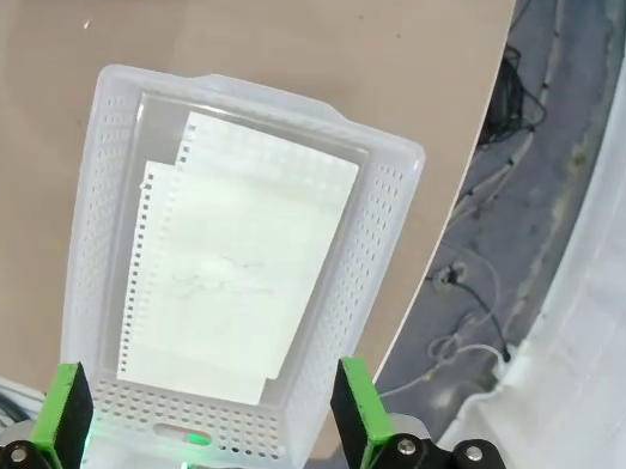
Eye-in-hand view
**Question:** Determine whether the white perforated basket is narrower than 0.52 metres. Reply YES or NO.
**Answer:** YES.

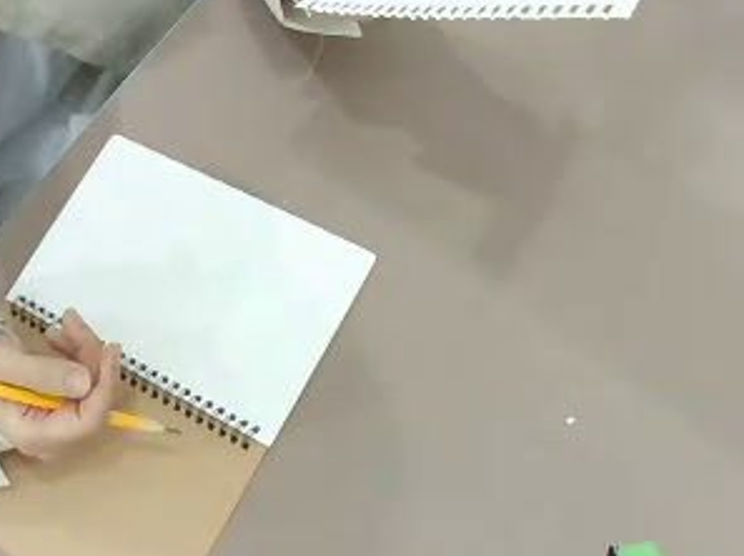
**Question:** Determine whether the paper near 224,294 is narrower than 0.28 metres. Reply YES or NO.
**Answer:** YES.

